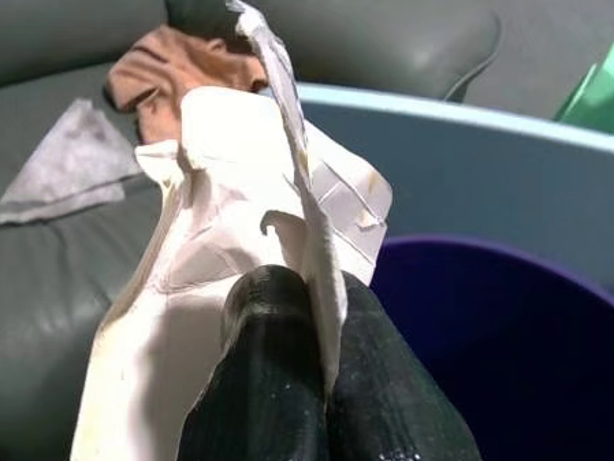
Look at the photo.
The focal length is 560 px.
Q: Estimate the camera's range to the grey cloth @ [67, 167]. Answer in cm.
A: Around 66.9 centimetres.
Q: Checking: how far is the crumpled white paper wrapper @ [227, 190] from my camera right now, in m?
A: The depth is 0.130 metres.
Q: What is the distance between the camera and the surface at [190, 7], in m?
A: 0.936 metres or so.
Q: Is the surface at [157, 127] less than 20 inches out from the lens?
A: nope
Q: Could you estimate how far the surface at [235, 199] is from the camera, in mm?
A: Around 130 millimetres.
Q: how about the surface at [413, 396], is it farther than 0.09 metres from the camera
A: nope
